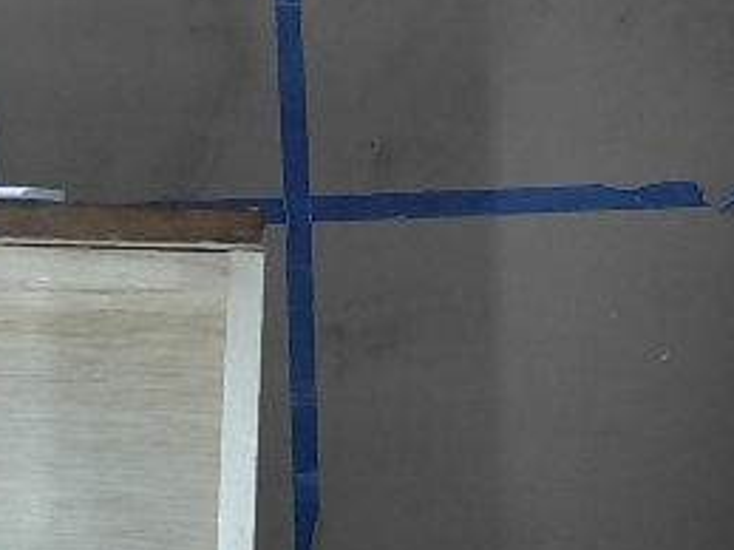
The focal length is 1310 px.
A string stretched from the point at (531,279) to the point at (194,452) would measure 17.3 cm.
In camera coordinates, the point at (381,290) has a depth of 49.9 cm.
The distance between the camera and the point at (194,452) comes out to 38.0 cm.
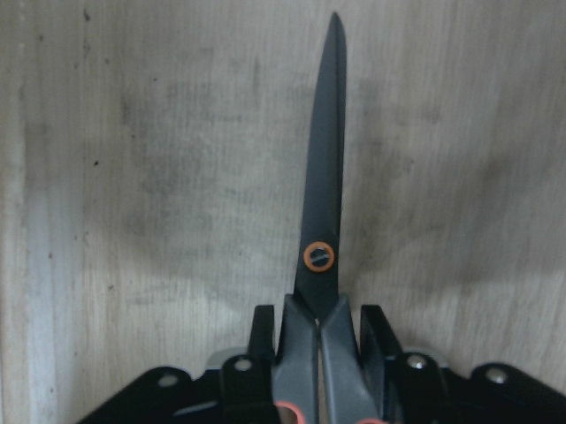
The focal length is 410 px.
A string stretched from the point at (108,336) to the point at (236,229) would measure 6.9 cm.
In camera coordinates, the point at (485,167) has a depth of 15.7 cm.
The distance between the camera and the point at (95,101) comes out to 15.2 cm.
